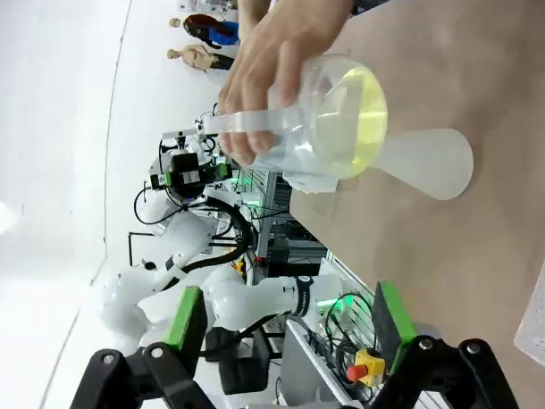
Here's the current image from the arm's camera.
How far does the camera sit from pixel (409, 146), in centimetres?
36.6 cm
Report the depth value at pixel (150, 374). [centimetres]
8.9 cm
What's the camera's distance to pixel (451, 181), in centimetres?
37.9 cm
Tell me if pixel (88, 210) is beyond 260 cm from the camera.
yes
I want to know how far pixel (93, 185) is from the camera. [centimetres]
437.2 cm
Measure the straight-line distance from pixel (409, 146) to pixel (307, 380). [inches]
36.3 in
